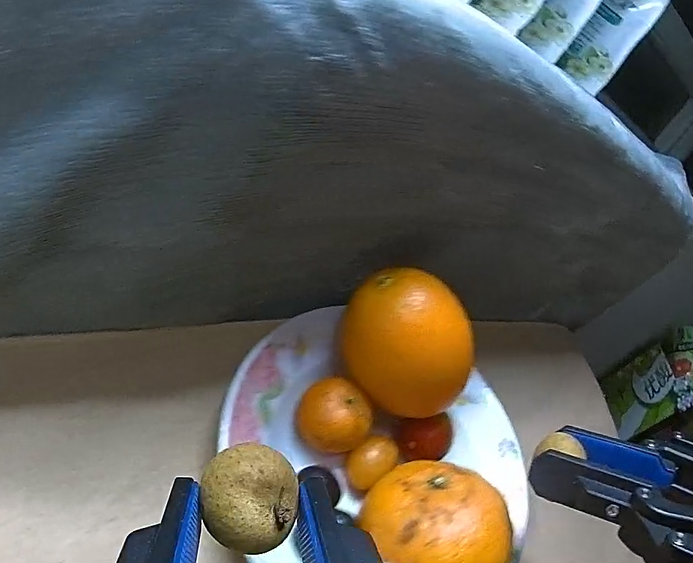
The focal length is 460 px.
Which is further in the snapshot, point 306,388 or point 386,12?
point 306,388

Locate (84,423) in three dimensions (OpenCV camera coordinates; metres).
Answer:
(-0.113, 0.060, 0.169)

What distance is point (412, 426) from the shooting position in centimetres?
23.2

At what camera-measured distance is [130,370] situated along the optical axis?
195mm

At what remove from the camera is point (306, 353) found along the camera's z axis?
0.23 metres

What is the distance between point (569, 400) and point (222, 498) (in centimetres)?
34.6

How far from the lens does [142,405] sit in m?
0.19

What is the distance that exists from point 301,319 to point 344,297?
0.03m

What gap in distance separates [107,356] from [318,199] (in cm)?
12.2

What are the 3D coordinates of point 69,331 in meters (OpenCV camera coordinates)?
(-0.117, 0.018, 0.169)

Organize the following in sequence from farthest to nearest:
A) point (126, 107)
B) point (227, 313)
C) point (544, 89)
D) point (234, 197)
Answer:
point (227, 313) > point (544, 89) > point (234, 197) > point (126, 107)

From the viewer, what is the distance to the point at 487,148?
0.623 feet

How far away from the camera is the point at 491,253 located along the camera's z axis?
0.864ft

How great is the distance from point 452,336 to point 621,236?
192mm

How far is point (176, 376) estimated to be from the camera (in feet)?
0.67

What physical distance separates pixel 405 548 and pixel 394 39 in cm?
18.2

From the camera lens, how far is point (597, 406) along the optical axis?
0.38 m

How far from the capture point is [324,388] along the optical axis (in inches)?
8.38

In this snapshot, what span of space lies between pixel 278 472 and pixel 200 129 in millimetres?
99

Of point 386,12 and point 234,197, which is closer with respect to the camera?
point 386,12

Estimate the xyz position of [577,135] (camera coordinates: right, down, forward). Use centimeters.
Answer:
(11.7, -7.7, 20.2)

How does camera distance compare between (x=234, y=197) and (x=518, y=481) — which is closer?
(x=234, y=197)

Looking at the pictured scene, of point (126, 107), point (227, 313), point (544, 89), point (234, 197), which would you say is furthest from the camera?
point (227, 313)
